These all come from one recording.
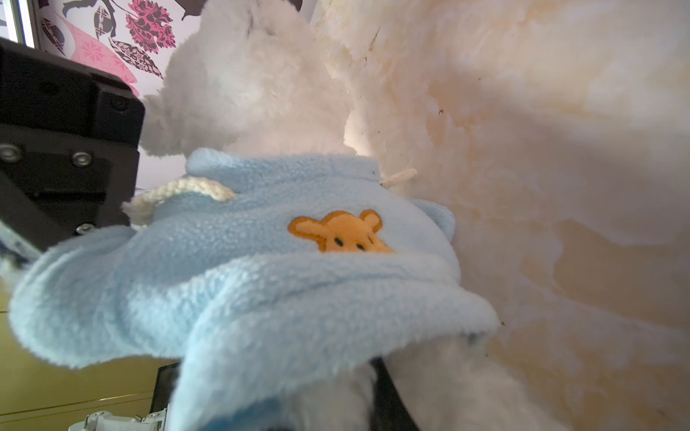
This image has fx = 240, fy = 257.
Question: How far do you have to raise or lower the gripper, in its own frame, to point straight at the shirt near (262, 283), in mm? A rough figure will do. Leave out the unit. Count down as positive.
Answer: -43

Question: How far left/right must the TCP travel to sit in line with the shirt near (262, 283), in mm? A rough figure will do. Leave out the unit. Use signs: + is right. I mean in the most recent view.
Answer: -18

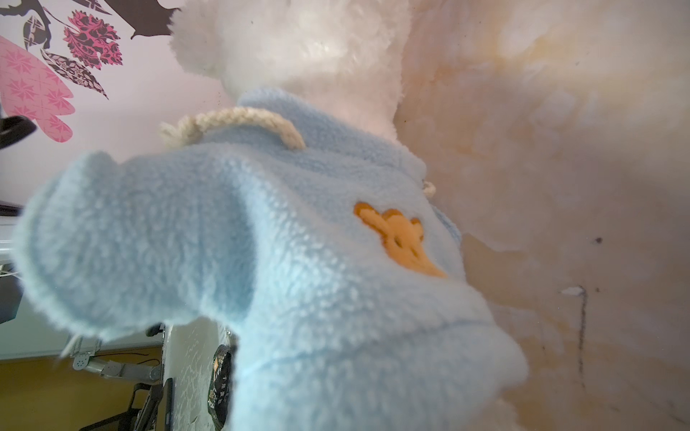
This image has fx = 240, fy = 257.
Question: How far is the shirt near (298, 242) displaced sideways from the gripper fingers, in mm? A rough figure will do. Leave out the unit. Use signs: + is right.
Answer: -7

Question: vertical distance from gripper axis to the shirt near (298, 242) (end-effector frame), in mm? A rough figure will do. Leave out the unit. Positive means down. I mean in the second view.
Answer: -59

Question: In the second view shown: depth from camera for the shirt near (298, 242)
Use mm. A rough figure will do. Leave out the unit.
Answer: 49

